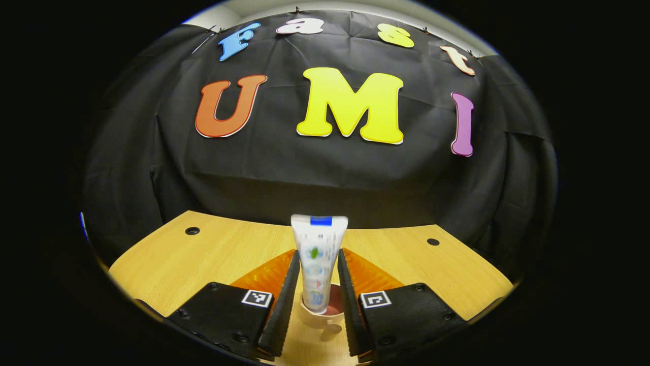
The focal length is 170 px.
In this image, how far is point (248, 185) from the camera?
0.504 meters

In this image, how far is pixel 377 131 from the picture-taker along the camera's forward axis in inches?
18.22

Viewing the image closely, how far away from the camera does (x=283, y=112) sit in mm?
457

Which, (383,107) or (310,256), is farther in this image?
(383,107)

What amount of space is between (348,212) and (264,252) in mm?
301

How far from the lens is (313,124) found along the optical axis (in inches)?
18.36

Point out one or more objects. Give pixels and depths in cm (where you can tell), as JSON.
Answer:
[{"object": "cup", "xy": [322, 317]}, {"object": "toothpaste", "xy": [318, 256], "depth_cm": 12.1}, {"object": "light wooden desktop", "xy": [203, 254], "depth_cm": 28.9}]

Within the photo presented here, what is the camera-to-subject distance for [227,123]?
0.457m

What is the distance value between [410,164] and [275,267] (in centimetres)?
52.2

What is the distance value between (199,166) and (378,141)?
650 mm

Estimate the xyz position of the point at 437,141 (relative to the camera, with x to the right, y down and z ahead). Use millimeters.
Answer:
(405, -183, 452)

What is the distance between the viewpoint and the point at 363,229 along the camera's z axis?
524 mm

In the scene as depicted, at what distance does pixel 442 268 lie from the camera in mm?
290

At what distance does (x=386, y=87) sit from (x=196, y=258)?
2.604 feet

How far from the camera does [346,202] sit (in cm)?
52.0

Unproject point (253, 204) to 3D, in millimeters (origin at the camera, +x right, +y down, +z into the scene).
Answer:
(-240, 67, 521)

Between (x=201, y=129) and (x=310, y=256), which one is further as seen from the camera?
(x=201, y=129)

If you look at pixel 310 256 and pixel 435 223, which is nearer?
pixel 310 256
